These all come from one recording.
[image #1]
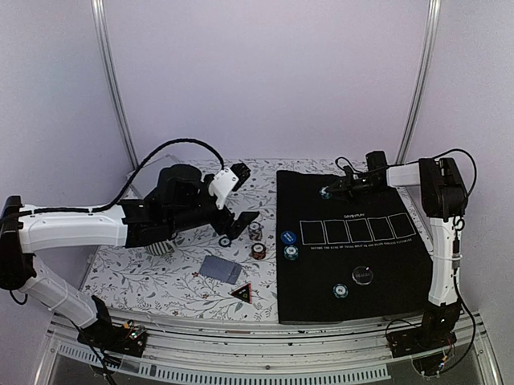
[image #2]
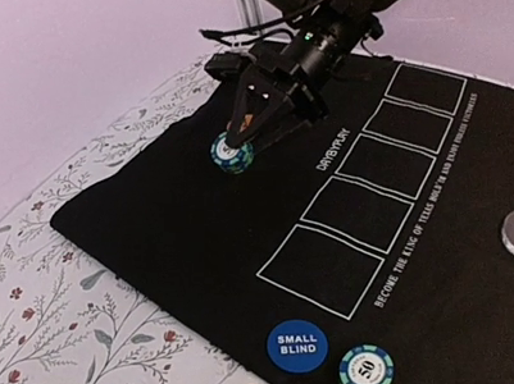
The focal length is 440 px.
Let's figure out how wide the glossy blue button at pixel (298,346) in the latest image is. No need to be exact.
Just about 49 mm.
